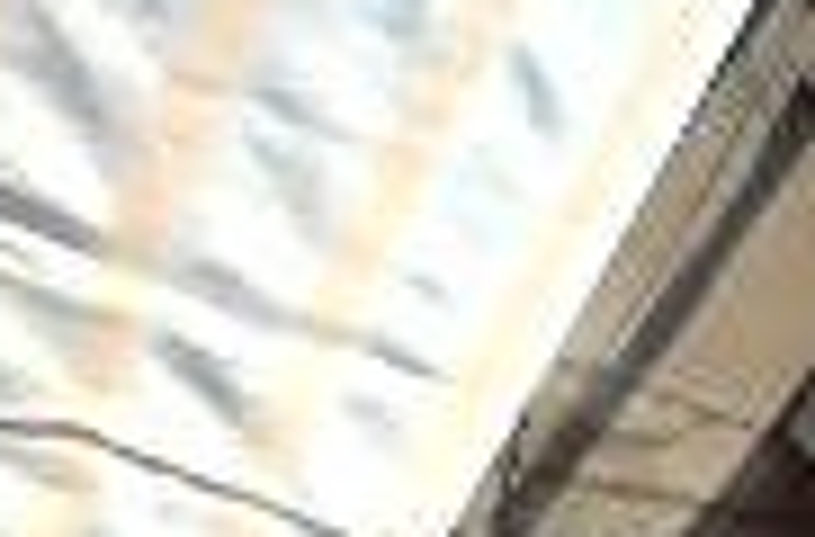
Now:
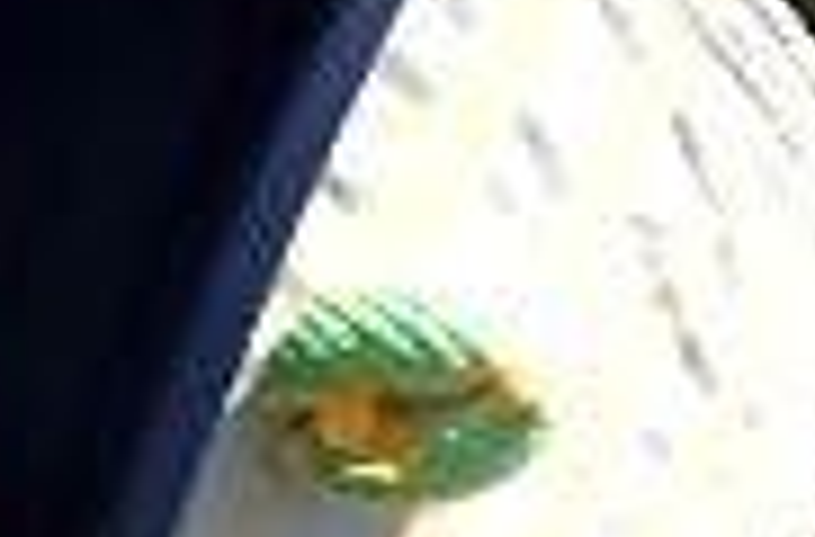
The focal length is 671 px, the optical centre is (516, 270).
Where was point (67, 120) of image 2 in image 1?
out of view
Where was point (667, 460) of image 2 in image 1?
out of view
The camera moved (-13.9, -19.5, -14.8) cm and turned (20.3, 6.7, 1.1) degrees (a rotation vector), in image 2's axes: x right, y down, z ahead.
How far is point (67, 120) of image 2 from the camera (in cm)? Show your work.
Same point in image 1: out of view, so can't triangulate
Estimated depth ≈ 17.5 cm
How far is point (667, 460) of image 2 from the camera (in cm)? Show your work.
Same point in image 1: out of view, so can't triangulate
Estimated depth ≈ 32.0 cm
